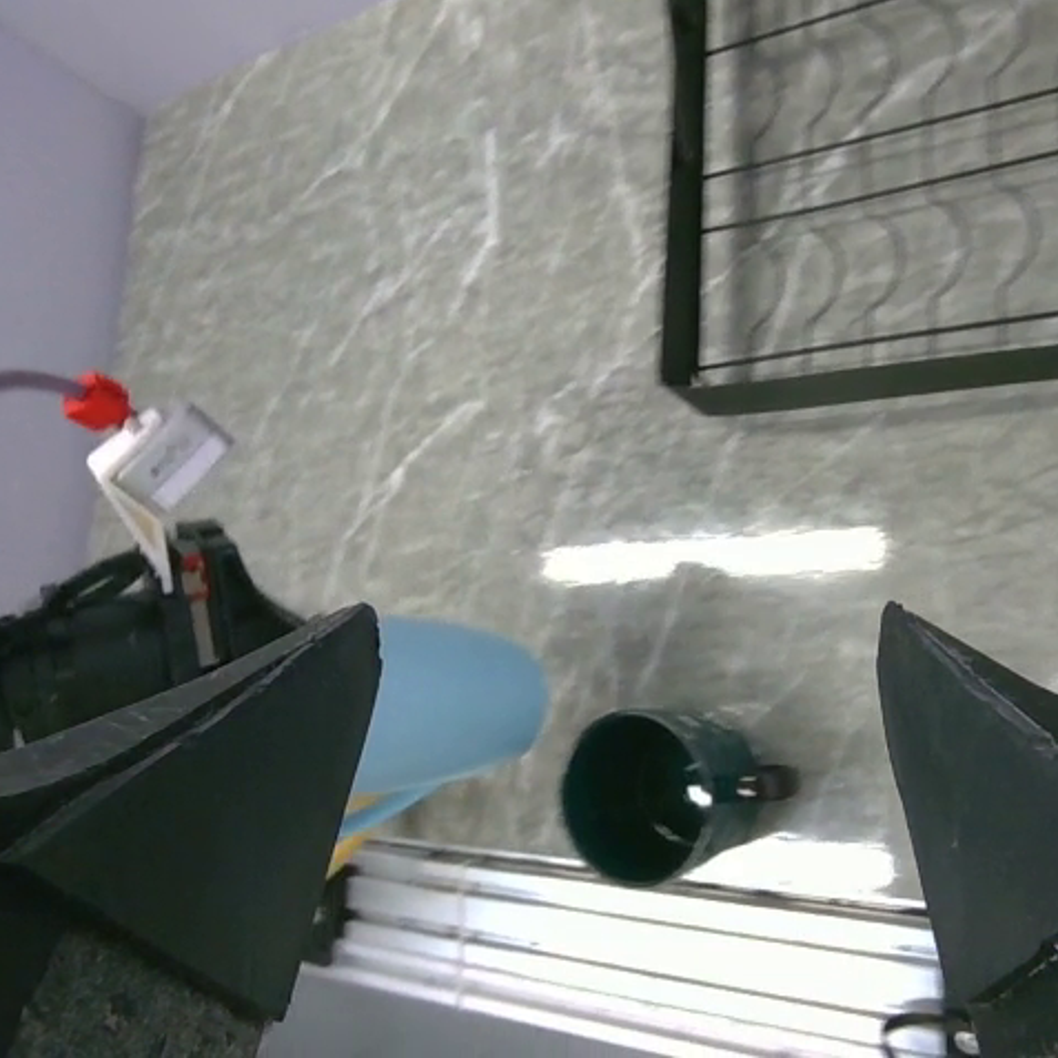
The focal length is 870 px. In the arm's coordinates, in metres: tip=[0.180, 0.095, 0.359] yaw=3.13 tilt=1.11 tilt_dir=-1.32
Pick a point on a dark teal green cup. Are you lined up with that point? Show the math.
Dark teal green cup: at (664, 790)
Going straight down, the gripper lands at: (962, 658)
Gap right in the picture ≈ -0.165 m
Gap up in the picture ≈ -0.075 m
Picture right, in the arm's axes = (cos(yaw), sin(yaw)) = (cos(3.13), sin(3.13)) = (-1.000, 0.012)
Picture up, in the arm's axes = (-sin(yaw), cos(yaw)) = (-0.012, -1.000)
Move = gap right × picture right + gap up × picture up = -0.165 × (-1.000, 0.012) + (-0.075) × (-0.012, -1.000) = (0.166, 0.073) m
Goal = tip + move = (0.180, 0.095) + (0.166, 0.073) = (0.346, 0.168) m
Distance to move = √(0.166² + 0.073²) = 0.181 m
Lined up (within 0.02 m)? 0.181 ≥ 0.02, so no
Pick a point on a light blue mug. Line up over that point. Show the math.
Light blue mug: at (462, 697)
Going straight down, the gripper lands at: (962, 658)
Gap right in the picture ≈ -0.190 m
Gap up in the picture ≈ -0.018 m
Picture right, in the arm's axes = (cos(yaw), sin(yaw)) = (cos(3.13), sin(3.13)) = (-1.000, 0.012)
Picture up, in the arm's axes = (-sin(yaw), cos(yaw)) = (-0.012, -1.000)
Move = gap right × picture right + gap up × picture up = -0.190 × (-1.000, 0.012) + (-0.018) × (-0.012, -1.000) = (0.190, 0.016) m
Goal = tip + move = (0.180, 0.095) + (0.190, 0.016) = (0.370, 0.111) m
Distance to move = √(0.190² + 0.016²) = 0.191 m
Lined up already (within 0.02 m)? 0.191 ≥ 0.02, so no
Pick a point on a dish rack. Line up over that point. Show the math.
Dish rack: at (939, 191)
Going straight down, the gripper lands at: (962, 658)
Gap right in the picture ≈ 0.002 m
Gap up in the picture ≈ 0.269 m
Picture right, in the arm's axes = (cos(yaw), sin(yaw)) = (cos(3.13), sin(3.13)) = (-1.000, 0.012)
Picture up, in the arm's axes = (-sin(yaw), cos(yaw)) = (-0.012, -1.000)
Move = gap right × picture right + gap up × picture up = 0.002 × (-1.000, 0.012) + 0.269 × (-0.012, -1.000) = (-0.005, -0.269) m
Goal = tip + move = (0.180, 0.095) + (-0.005, -0.269) = (0.175, -0.174) m
Distance to move = √((-0.005)² + (-0.269)²) = 0.269 m
Lined up already (within 0.02 m)? 0.269 ≥ 0.02, so no
